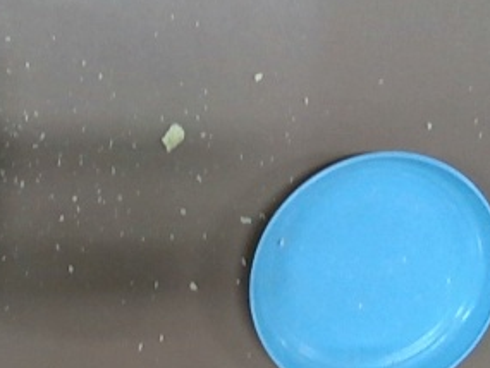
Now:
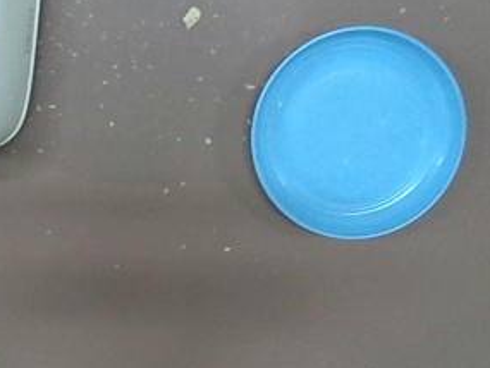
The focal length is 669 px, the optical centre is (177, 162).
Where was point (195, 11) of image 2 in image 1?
[177, 129]
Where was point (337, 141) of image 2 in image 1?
[351, 283]
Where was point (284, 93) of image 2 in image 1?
[287, 228]
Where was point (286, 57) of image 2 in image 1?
[289, 183]
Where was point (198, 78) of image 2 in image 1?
[181, 210]
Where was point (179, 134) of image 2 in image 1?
[157, 279]
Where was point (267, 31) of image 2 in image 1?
[266, 153]
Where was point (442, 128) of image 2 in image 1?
[475, 264]
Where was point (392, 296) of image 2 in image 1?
out of view
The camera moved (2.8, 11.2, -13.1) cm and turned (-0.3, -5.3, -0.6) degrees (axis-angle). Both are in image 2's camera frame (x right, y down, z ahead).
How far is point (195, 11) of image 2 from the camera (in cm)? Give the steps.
Match in image 1: (177, 129)
Lens distortion: small
Corrected for the turn = (177, 129) rotated by (0.3, 5.3, 0.6) degrees = (239, 126)
Parallax in y = 126 - 11 = 115 px
Pixels from centre = 126 - 162 = -36 px
Depth = (focal length * move down - pixels from centre * move ahead) / parallax = (669 * 11.2 - (-36) * (-13.1)) / 115 = (7492.8 - 471.6) / 115 = 7021.2 / 115 = 61.1 cm
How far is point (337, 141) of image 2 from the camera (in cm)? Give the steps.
Match in image 1: (351, 283)
Lens distortion: small
Corrected for the turn = (351, 283) rotated by (0.3, 5.3, 0.6) degrees = (417, 285)
Parallax in y = 285 - 141 = 144 px
Pixels from centre = 285 - 162 = 123 px
Depth = (focal length * move down - pixels from centre * move ahead) / parallax = (669 * 11.2 - 123 * (-13.1)) / 144 = (7492.8 - (-1611.3)) / 144 = 9104.1 / 144 = 63.2 cm
